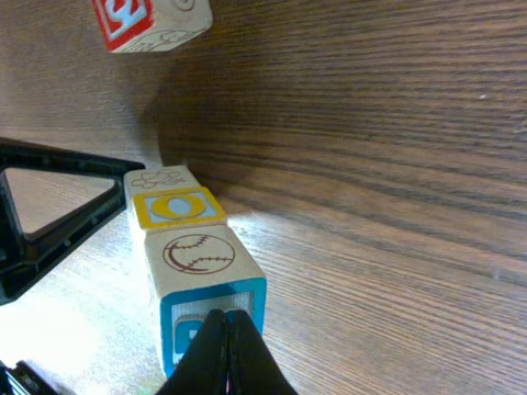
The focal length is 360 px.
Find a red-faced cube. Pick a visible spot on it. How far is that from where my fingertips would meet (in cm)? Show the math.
Where the fingertips would meet: pixel (224, 327), depth ≈ 9.5 cm
Red-faced cube: pixel (146, 25), depth ≈ 12.0 cm
Ahead = object depth - fingertip depth = 12.0 - 9.5 = 2.5 cm
Right of the fingertips ≈ -2.6 cm
Down from the fingertips ≈ -9.2 cm
Distance = sqrt(ahead^2 + right^2 + down^2) = sqrt(2.5^2 + (-2.6)^2 + (-9.2)^2) = 9.9 cm
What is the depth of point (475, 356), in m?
0.119
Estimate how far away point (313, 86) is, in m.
0.123
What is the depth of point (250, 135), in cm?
14.5
